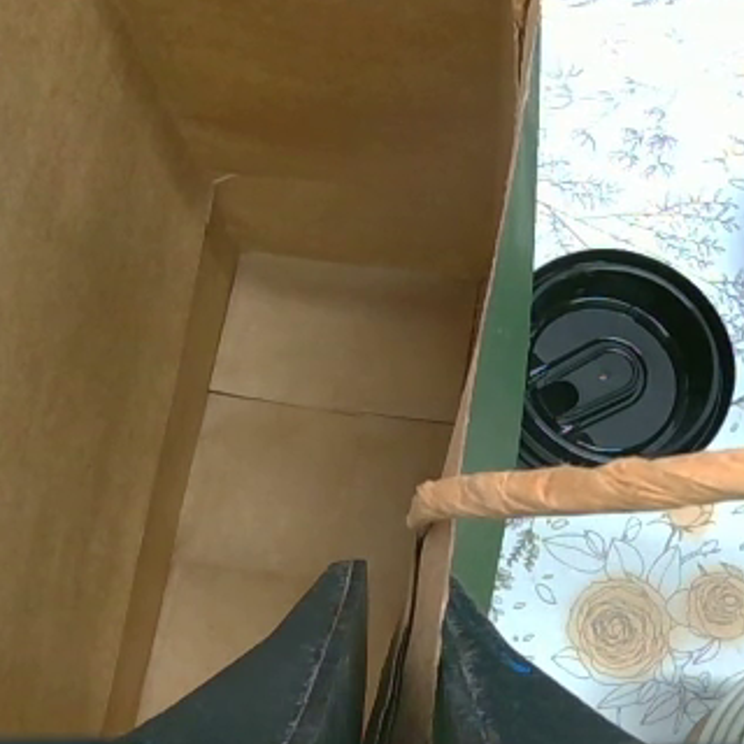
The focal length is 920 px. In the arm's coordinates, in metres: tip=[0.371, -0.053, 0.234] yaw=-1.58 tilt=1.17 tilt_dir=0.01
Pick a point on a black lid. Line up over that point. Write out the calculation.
Black lid: pixel (631, 345)
Where the gripper would land: (428, 686)
Error right in the picture ≈ 0.080 m
Error up in the picture ≈ 0.126 m
Picture right, in the arm's axes = (cos(yaw), sin(yaw)) = (cos(-1.58), sin(-1.58)) = (-0.009, -1.000)
Picture up, in the arm's axes = (-sin(yaw), cos(yaw)) = (1.000, -0.009)
Move = error right * picture right + error up * picture up = 0.080 * (-0.009, -1.000) + 0.126 * (1.000, -0.009) = (0.125, -0.081) m
Goal = tip + move = (0.371, -0.053) + (0.125, -0.081) = (0.496, -0.134) m
Length of the move = sqrt(0.125^2 + (-0.081)^2) = 0.149 m
Lined up already (within 0.02 m)? 0.149 >= 0.02, so no
